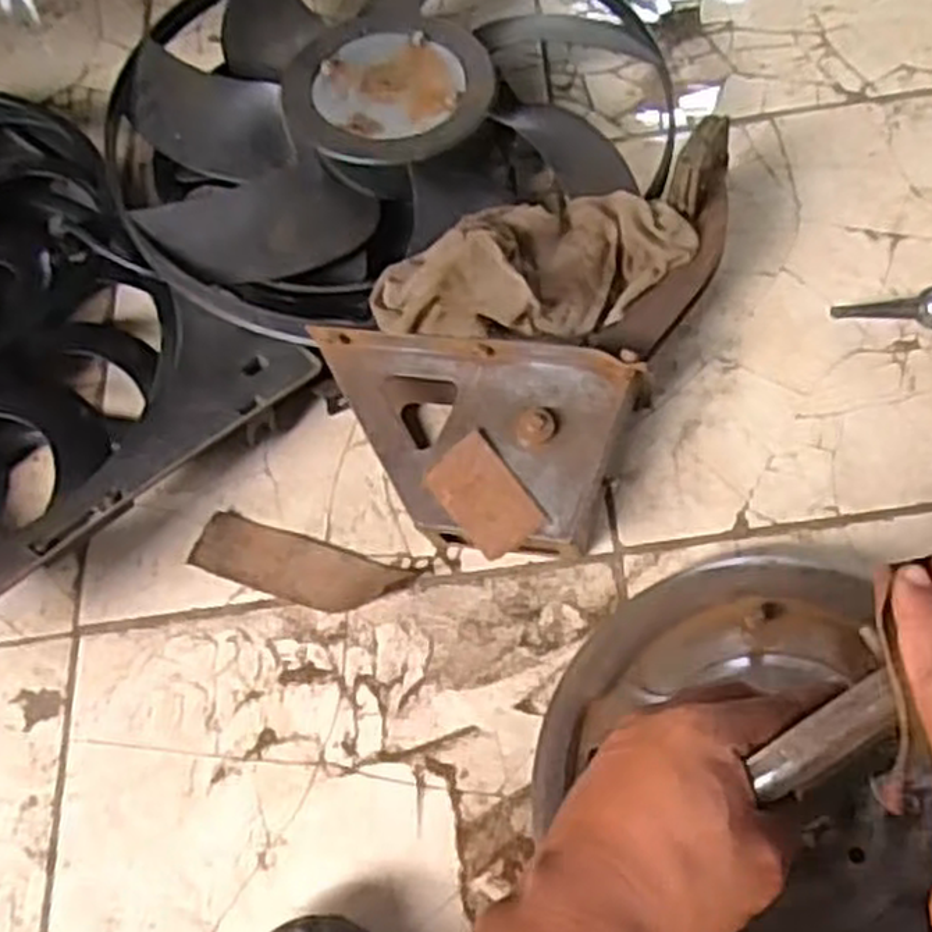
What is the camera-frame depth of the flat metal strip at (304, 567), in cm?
75.4
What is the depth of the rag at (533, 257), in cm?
74.5
